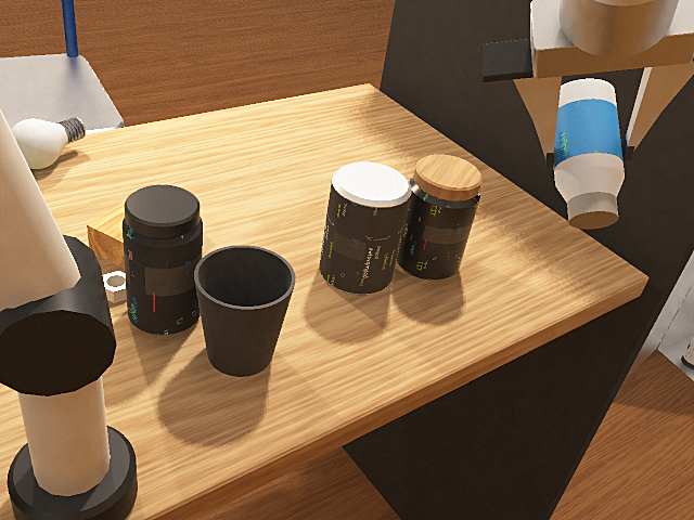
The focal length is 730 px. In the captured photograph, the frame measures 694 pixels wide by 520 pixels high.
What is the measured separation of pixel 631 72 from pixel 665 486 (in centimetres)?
115.4

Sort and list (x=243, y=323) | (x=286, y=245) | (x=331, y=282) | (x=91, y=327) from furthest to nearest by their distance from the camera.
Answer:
(x=286, y=245) → (x=331, y=282) → (x=243, y=323) → (x=91, y=327)

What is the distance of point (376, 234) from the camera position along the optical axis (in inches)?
25.86

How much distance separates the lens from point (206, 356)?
0.614 metres

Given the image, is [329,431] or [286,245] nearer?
[329,431]

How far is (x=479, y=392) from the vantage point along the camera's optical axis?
1.143m

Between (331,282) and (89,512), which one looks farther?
(331,282)

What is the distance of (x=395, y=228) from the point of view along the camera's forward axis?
66.3 cm

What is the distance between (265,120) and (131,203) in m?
0.420

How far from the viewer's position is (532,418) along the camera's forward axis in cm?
106.0

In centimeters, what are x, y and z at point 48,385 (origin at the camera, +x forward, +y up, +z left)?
(38.1, -6.6, 15.6)

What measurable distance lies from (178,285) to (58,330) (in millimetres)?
230

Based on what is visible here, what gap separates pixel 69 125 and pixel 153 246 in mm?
328

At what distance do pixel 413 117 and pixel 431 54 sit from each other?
0.299 ft

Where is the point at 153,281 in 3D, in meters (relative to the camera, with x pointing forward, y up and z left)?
(0.582, -0.017, 0.155)

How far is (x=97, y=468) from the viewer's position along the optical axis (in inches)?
18.01

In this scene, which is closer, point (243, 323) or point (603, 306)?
point (243, 323)

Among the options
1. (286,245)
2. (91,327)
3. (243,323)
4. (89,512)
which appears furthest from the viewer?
(286,245)

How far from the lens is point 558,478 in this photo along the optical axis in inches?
41.34

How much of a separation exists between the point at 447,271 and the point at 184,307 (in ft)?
0.874

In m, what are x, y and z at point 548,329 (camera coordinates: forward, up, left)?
(0.713, -0.069, -0.197)

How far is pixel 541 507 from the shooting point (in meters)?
1.098

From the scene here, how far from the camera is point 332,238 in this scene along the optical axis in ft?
2.223
